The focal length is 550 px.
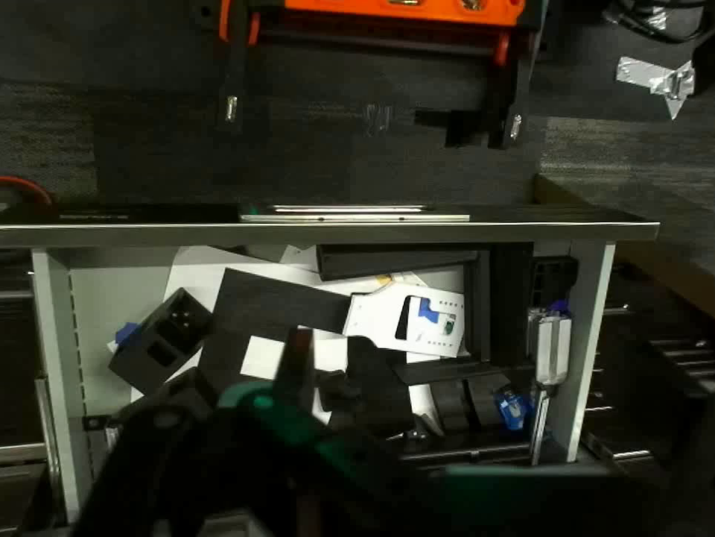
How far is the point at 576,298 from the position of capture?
0.567 metres

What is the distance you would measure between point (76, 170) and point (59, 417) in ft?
2.619

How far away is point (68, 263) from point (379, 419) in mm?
336

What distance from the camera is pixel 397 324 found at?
55.5 cm

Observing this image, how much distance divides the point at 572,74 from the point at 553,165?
86.9 centimetres

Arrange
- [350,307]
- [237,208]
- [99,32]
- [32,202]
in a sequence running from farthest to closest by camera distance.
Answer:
[32,202], [350,307], [237,208], [99,32]

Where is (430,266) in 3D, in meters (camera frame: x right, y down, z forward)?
(0.071, -0.002, 0.532)

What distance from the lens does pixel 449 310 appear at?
57.0 centimetres

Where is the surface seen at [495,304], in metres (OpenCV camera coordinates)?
(0.137, 0.036, 0.542)

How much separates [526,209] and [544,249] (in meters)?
0.044

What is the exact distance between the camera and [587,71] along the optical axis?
510 millimetres

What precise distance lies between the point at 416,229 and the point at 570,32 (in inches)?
9.06

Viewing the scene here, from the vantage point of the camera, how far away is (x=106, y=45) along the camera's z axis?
16.39 inches

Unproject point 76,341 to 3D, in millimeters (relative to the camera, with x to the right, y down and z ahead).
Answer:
(-258, 67, 502)

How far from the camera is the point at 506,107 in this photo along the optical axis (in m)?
0.462

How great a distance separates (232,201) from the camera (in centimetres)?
119.6

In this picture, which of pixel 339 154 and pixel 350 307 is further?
pixel 339 154

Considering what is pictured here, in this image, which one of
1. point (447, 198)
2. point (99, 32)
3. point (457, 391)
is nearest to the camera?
point (99, 32)

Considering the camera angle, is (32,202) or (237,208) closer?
(237,208)

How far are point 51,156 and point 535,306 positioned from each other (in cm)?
100.1

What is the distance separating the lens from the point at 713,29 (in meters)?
0.498

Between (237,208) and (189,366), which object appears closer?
(237,208)

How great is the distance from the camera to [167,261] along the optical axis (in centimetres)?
50.0
